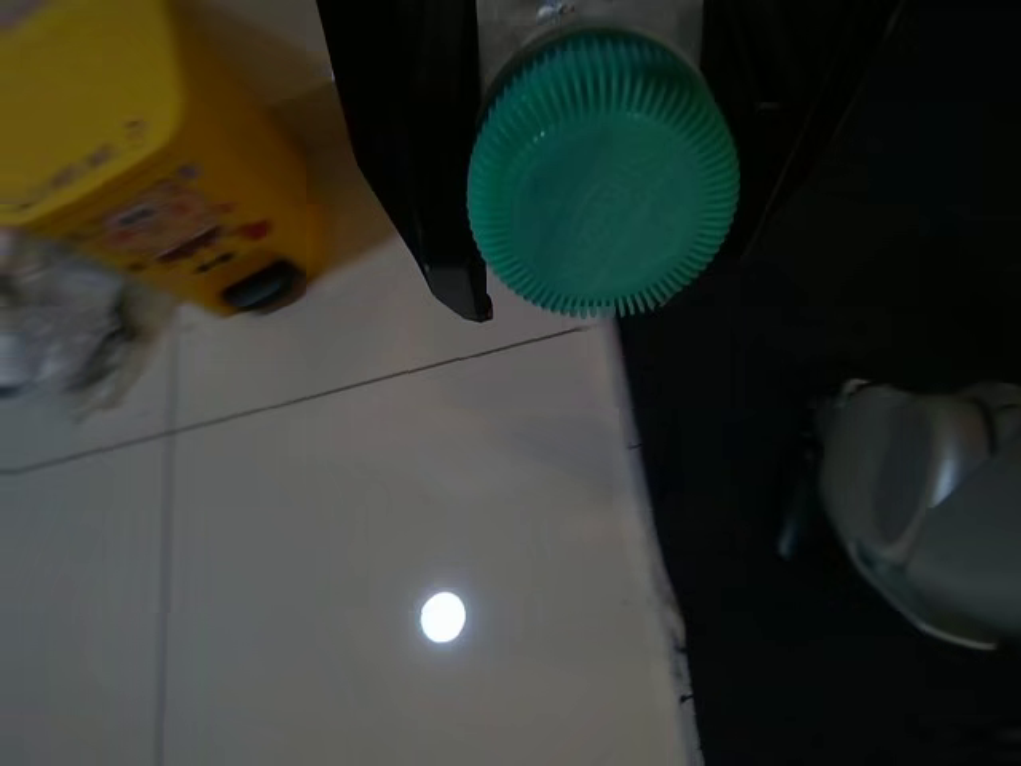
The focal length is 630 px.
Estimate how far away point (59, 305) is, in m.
0.724
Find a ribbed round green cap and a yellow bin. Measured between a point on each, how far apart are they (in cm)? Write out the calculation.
Ribbed round green cap: pixel (603, 171), depth ≈ 6.4 cm
Yellow bin: pixel (144, 160), depth ≈ 46.5 cm
Difference in the image plane ≈ 31.9 cm
Depth difference = 46.5 − 6.4 = 40.1 cm
Total distance = √(difference in the image plane² + depth difference²) = √(31.9² + 40.1²) = 51.2 cm
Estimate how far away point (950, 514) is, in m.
0.249
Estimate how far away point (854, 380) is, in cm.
48.0
